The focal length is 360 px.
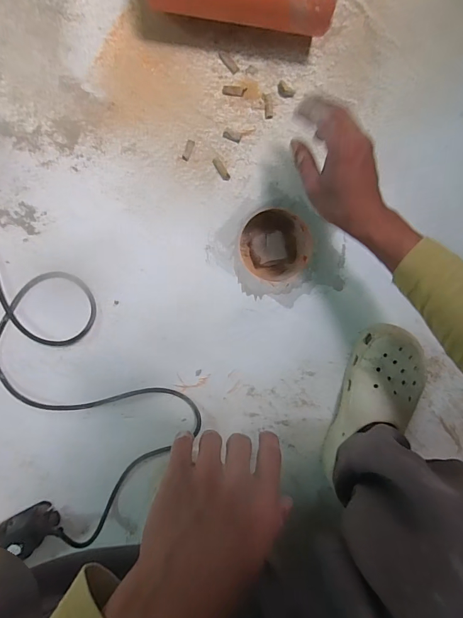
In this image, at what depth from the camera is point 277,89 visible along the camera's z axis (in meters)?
0.48

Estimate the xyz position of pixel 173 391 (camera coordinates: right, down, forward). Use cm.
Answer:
(-8.6, 12.2, 52.9)

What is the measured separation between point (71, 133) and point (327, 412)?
1.758ft

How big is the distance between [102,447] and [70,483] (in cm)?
7.4

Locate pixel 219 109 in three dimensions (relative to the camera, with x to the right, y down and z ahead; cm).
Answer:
(-1.6, -26.6, 48.1)

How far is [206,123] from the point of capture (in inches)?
19.01

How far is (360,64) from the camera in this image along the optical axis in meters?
0.48

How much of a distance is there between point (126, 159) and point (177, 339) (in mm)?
256

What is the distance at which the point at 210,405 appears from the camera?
540 mm

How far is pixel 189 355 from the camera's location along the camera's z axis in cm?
53.1

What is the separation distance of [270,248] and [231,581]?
1.412 ft

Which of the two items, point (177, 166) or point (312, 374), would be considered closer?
point (177, 166)

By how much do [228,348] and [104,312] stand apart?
18.6 cm

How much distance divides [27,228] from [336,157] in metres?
0.40

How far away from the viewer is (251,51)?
1.556 feet

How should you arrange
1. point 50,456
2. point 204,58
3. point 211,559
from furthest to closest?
1. point 50,456
2. point 204,58
3. point 211,559

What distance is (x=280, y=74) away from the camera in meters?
0.48

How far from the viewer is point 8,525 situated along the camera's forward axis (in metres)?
0.51

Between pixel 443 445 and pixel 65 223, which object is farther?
pixel 443 445

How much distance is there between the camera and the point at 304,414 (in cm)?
55.6

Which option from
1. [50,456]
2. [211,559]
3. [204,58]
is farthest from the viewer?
[50,456]

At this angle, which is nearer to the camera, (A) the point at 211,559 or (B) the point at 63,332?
(A) the point at 211,559

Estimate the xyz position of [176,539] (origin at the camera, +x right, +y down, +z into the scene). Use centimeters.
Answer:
(-3.3, 13.9, 21.8)
